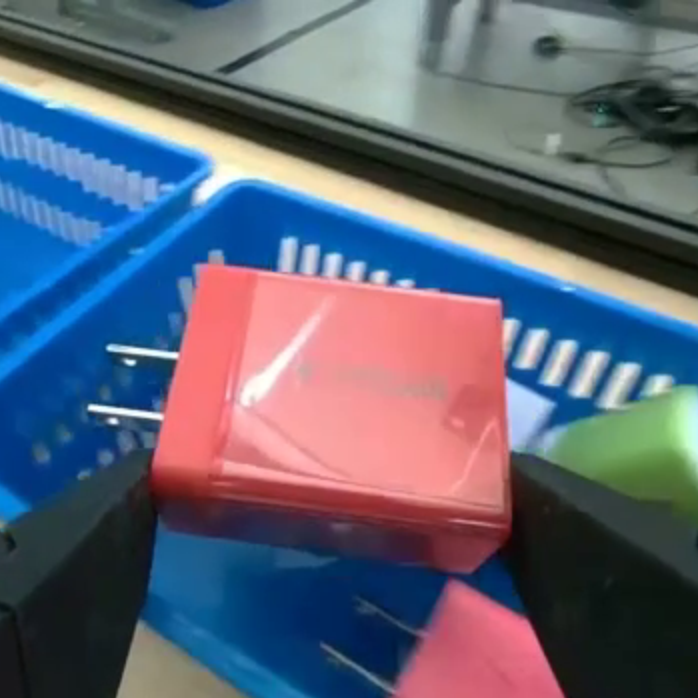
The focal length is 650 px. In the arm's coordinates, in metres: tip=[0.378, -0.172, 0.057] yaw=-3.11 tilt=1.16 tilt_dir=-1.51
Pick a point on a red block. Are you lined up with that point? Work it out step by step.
Red block: at (339, 409)
Spot straight below the gripper: (321, 473)
Offset right in the image ≈ 0.003 m
Offset up in the image ≈ 0.001 m
Image right, in the arm's axes = (cos(yaw), sin(yaw)) = (cos(-3.11), sin(-3.11)) = (-1.000, -0.032)
Image up, in the arm's axes = (-sin(yaw), cos(yaw)) = (0.032, -1.000)
Move = offset right × image right + offset up × image up = 0.003 × (-1.000, -0.032) + 0.001 × (0.032, -1.000) = (-0.003, -0.001) m
Target = tip + move = (0.378, -0.172) + (-0.003, -0.001) = (0.375, -0.173) m
Distance to move = √((-0.003)² + (-0.001)²) = 0.003 m
Lined up (within 0.02 m)? 0.003 < 0.02, so yes
